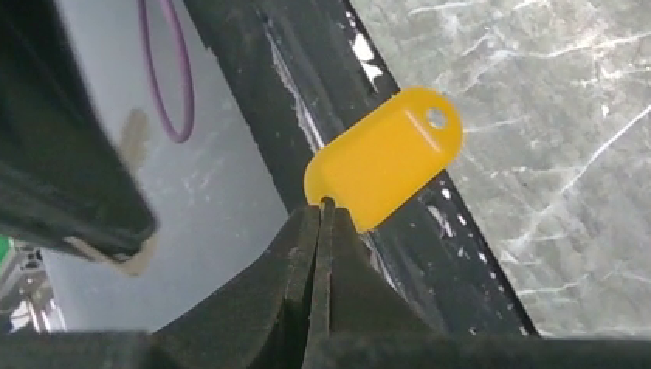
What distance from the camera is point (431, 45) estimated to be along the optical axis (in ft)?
1.186

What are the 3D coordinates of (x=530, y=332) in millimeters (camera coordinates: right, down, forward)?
(103, 73, 338)

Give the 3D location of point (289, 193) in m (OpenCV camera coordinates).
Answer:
(-0.024, 0.005, 0.448)

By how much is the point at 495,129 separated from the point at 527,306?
90 millimetres

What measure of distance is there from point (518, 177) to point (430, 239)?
0.065 metres

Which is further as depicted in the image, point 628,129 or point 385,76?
point 385,76

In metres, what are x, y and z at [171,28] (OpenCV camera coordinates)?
(-0.122, -0.124, 0.529)

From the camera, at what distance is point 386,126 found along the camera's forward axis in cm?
16.3

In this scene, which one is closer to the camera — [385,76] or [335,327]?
[335,327]

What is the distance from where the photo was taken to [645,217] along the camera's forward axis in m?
0.291

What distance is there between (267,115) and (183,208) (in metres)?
0.130

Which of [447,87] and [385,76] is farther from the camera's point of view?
[385,76]

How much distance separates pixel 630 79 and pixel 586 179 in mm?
49

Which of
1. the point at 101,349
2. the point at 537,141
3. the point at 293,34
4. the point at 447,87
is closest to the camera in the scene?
the point at 101,349

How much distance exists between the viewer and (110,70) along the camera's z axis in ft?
1.985

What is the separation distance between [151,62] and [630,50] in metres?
0.389

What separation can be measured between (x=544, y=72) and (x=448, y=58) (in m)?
0.056

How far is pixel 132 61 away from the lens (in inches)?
22.73

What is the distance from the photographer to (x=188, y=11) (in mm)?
512

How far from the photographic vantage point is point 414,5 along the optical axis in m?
0.367

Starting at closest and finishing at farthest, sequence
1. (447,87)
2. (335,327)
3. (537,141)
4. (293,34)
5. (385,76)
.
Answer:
(335,327) < (537,141) < (447,87) < (385,76) < (293,34)

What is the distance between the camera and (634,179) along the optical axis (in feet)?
0.960

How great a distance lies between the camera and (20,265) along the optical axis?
746 mm
